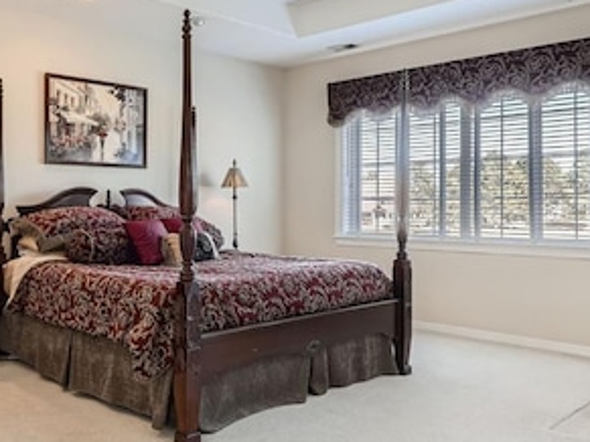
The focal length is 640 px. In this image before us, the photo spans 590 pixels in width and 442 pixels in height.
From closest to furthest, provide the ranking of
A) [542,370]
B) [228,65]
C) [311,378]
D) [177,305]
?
[177,305]
[311,378]
[542,370]
[228,65]

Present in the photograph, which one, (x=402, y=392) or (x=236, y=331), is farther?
(x=402, y=392)

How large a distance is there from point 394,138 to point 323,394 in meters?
3.19

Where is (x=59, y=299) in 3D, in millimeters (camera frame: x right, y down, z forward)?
(-1458, 487, 3782)

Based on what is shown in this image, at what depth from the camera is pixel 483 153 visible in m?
5.92

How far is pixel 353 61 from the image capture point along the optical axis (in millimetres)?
6622

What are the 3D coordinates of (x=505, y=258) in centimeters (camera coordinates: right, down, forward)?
(169, 31, 580)

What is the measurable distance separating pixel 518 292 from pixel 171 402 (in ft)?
11.5

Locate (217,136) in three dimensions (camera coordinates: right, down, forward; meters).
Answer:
(-0.79, -0.84, 6.39)

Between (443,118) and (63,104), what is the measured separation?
3.38m

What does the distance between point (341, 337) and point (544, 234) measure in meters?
2.34

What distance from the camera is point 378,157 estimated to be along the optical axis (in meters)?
6.58

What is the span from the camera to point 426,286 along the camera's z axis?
245 inches

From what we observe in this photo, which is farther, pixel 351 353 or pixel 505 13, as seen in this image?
pixel 505 13

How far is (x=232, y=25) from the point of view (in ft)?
17.5

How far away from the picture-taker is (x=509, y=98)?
227 inches

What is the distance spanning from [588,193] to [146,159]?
356 cm

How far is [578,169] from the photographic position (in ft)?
18.0

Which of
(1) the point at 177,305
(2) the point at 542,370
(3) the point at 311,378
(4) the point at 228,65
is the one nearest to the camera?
(1) the point at 177,305

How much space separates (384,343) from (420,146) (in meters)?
2.38

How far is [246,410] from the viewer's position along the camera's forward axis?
3.48 m
